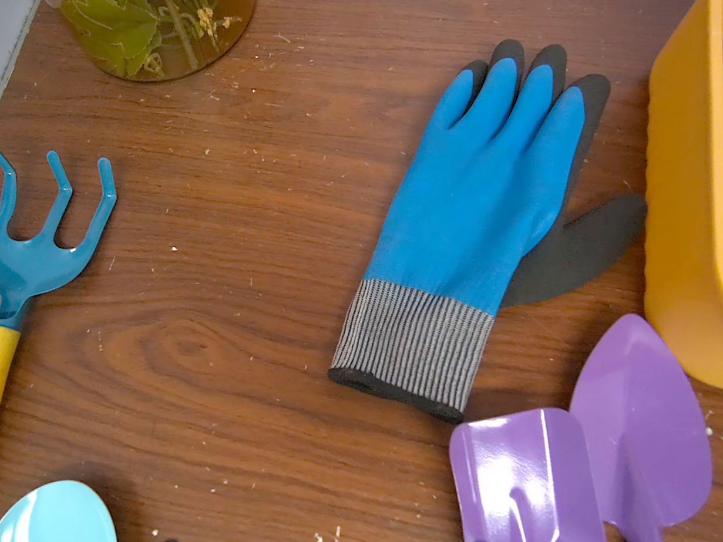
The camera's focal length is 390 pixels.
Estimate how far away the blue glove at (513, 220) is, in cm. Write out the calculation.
Real size ≈ 21.9 cm
Edges: (426, 412), (578, 79)
Size in pixels = √((578 - 426)² + (412 - 79)²) = 366 px
Distance from the camera = focal length × real size / size in pixels = 390 × 21.9 / 366 = 23.3 cm
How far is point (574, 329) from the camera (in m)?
0.235
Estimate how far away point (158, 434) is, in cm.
23.4
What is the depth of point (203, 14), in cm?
27.6
